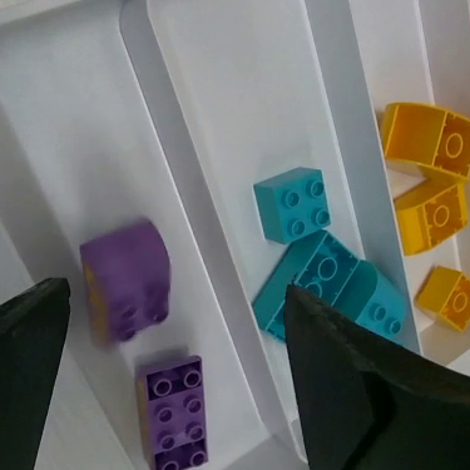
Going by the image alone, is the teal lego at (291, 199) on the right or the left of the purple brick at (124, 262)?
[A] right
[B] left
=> A
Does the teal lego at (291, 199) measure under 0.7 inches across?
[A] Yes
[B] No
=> B
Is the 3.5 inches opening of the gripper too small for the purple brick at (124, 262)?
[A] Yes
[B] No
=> B
